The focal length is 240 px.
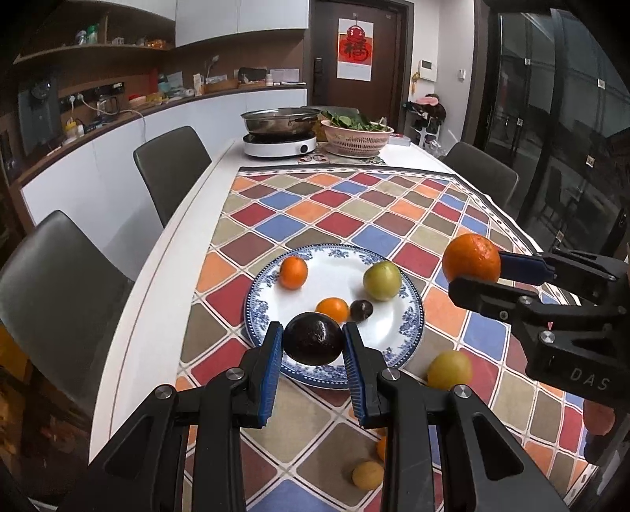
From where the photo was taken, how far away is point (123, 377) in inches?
8.09

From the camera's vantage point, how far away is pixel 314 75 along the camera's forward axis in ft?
5.565

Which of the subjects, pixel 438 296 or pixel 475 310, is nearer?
pixel 475 310

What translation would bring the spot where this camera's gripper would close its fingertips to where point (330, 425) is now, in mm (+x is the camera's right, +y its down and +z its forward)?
(17, 113, 64)

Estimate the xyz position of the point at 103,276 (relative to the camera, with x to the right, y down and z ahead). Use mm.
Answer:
(-606, 24, 510)

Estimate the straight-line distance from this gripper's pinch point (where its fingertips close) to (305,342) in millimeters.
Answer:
25

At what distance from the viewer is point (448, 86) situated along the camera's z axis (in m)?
1.432

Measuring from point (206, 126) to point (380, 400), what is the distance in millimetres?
2039

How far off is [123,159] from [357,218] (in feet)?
3.419

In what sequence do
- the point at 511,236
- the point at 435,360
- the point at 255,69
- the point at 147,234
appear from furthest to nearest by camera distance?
1. the point at 255,69
2. the point at 147,234
3. the point at 511,236
4. the point at 435,360

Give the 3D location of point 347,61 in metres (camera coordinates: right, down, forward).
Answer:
(0.325, -1.909, 1.620)

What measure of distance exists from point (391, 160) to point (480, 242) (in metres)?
0.752

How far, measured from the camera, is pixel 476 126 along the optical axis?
134.1 centimetres

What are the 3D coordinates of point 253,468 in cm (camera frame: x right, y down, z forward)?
(-5.3, 18.0, 15.8)

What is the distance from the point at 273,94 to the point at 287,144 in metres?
1.250

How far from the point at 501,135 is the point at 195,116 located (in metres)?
2.311

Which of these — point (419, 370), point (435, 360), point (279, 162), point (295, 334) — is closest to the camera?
point (295, 334)

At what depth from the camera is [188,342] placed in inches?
9.96

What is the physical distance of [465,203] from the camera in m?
0.547

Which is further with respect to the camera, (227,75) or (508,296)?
(227,75)

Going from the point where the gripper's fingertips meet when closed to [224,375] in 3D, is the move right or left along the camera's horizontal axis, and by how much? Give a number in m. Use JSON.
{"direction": "left", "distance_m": 0.031}

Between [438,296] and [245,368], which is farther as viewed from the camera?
[438,296]

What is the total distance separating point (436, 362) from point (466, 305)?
12.6 cm

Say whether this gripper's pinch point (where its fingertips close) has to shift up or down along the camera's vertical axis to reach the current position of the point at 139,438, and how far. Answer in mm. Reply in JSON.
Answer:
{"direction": "down", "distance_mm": 17}

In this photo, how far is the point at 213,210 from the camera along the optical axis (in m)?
0.474

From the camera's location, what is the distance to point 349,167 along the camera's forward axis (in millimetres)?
659

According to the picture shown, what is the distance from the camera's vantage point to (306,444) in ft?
0.589
